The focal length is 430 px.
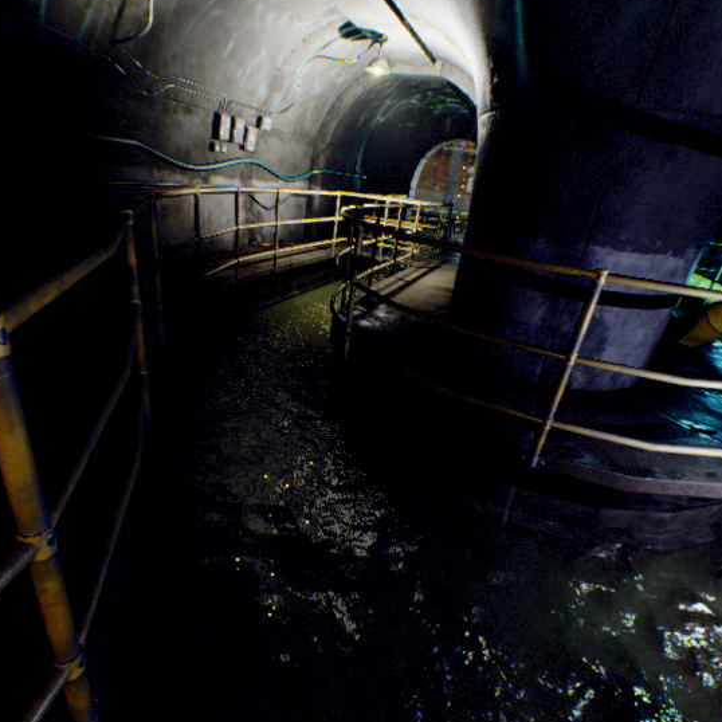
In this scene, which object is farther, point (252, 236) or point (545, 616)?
point (252, 236)

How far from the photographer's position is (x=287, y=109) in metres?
8.53

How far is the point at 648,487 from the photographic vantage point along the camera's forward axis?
2.90 metres

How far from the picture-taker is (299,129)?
964 cm

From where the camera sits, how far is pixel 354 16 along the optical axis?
689 centimetres

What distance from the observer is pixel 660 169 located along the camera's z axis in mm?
3414

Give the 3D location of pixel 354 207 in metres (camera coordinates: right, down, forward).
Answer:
(-0.09, -1.88, 5.47)

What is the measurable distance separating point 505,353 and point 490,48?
8.65ft

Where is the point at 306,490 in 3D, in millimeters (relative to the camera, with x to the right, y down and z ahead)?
(-494, 1171, 3760)

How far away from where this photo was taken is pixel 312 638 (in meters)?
2.51

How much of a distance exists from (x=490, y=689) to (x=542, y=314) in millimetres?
2965

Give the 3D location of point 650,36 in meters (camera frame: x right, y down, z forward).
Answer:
(1.88, -2.10, 3.04)

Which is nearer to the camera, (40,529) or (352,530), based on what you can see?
(40,529)

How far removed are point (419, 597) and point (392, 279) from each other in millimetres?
5993

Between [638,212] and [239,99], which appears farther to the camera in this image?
[239,99]

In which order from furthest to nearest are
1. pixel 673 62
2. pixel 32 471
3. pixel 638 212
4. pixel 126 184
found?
1. pixel 126 184
2. pixel 638 212
3. pixel 673 62
4. pixel 32 471

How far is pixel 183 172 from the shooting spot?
691cm

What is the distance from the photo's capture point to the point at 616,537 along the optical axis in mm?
3220

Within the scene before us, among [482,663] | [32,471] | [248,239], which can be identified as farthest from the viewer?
[248,239]

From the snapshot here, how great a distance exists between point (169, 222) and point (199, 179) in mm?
1005

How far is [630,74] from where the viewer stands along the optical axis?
319cm

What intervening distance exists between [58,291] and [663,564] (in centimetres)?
416

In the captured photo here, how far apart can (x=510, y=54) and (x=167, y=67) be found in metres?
4.64
